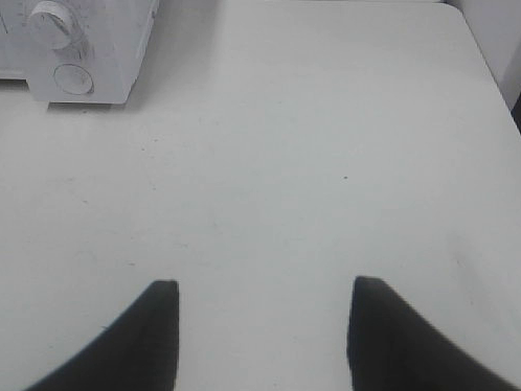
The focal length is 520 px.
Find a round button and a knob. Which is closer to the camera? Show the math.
Round button: pixel (72, 79), depth ≈ 50.6 cm
Knob: pixel (53, 27), depth ≈ 44.4 cm
Comparison: 44.4 < 50.6
Closer: knob
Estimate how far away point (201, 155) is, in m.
0.505
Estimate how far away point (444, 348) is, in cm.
8.7
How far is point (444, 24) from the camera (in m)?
0.681
